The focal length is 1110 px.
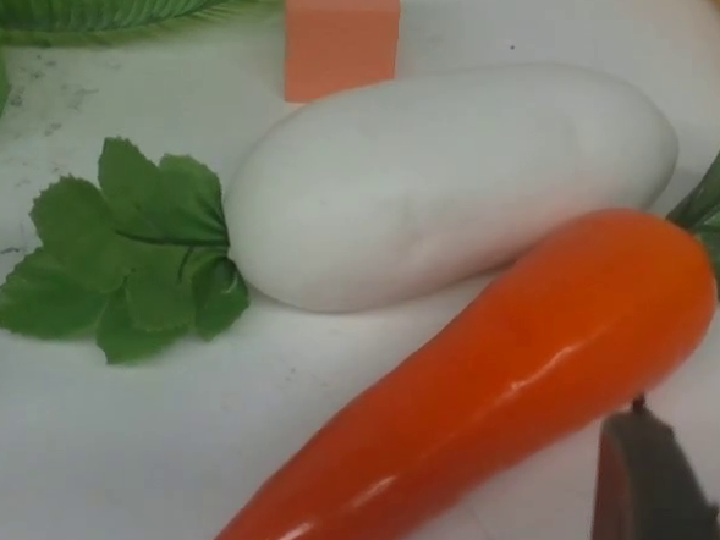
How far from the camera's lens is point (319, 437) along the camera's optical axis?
23.7cm

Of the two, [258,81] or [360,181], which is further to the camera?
[258,81]

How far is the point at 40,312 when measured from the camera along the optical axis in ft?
0.854

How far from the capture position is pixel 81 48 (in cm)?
36.6

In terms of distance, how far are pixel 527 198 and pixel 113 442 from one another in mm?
115

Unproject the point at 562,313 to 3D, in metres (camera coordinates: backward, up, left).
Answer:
(-0.244, -0.009, -0.044)

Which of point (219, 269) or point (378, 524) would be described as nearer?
point (378, 524)

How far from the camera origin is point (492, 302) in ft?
0.833

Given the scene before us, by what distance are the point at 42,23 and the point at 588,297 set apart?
20.1 centimetres

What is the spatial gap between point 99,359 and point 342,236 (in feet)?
0.229

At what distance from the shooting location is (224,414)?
0.870 ft

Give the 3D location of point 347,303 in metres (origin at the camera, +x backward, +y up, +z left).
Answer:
(-0.276, -0.008, 0.003)

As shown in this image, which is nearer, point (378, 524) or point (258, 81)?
point (378, 524)

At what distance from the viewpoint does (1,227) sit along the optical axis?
1.005 ft

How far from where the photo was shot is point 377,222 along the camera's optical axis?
10.19 inches

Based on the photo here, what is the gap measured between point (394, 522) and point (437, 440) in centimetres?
1.9

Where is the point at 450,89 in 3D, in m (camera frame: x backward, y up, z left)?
(-0.280, 0.046, -0.023)

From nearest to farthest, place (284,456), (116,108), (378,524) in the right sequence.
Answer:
(378,524) → (284,456) → (116,108)

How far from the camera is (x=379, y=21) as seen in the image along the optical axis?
33.2 cm

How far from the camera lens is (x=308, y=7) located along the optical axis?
0.330 meters

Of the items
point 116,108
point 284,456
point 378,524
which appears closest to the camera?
point 378,524

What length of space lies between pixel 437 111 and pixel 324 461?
9.3 cm
